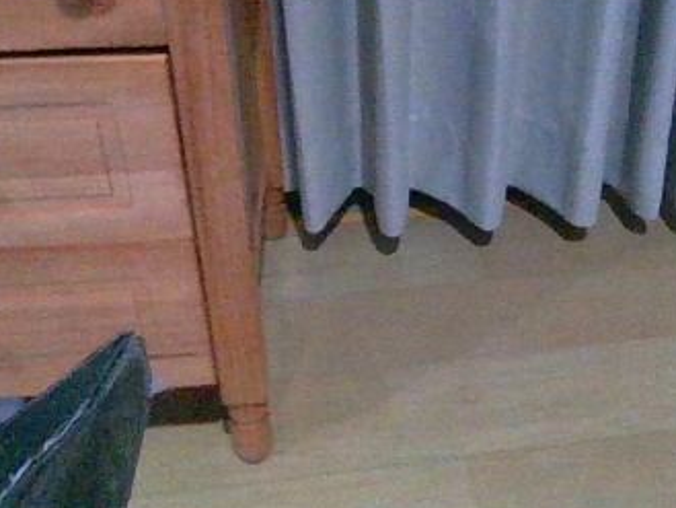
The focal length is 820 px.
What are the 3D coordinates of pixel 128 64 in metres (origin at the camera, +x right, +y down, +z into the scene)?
(-0.134, -0.122, 0.530)

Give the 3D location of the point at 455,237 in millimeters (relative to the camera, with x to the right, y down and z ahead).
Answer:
(156, -22, 1078)

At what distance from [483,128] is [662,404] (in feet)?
1.14

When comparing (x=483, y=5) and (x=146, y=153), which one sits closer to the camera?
(x=146, y=153)

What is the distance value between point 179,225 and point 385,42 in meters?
0.35

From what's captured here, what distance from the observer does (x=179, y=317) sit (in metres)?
0.65

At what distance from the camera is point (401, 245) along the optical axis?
1.07 metres

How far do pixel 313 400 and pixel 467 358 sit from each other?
17.2cm

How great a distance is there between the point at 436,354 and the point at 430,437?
0.384 ft

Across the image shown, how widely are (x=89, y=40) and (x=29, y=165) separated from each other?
10.3cm

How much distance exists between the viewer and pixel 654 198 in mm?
973

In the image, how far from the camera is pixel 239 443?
2.472ft

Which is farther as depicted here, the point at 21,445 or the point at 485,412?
the point at 485,412

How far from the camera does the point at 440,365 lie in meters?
0.89

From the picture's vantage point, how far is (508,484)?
758 millimetres

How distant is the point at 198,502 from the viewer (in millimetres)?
764

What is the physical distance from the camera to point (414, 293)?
99.1 cm

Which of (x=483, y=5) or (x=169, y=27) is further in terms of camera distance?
(x=483, y=5)

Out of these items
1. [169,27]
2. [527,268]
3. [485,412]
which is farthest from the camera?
[527,268]

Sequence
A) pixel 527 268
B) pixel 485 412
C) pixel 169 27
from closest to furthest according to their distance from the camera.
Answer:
1. pixel 169 27
2. pixel 485 412
3. pixel 527 268

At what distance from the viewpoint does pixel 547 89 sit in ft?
3.03

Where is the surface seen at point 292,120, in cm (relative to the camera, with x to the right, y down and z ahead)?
(-4.9, -15.0, 91.3)

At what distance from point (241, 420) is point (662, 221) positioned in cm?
64.5
